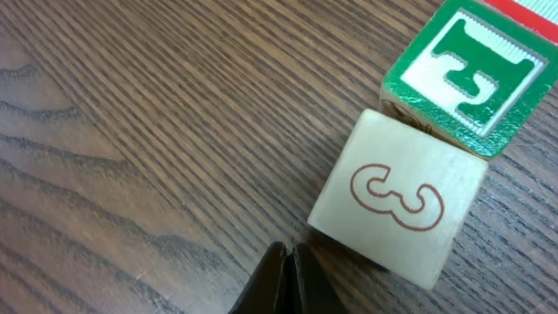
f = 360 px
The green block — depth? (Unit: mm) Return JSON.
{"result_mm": 81}
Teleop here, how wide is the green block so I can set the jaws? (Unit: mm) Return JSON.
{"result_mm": 30}
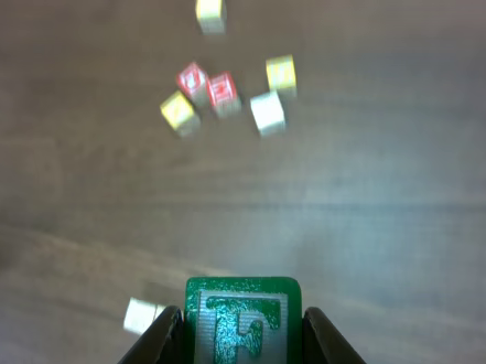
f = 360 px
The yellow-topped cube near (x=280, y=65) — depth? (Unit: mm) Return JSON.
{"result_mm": 388}
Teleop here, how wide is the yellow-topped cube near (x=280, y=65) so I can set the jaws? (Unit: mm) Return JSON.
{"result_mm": 30}
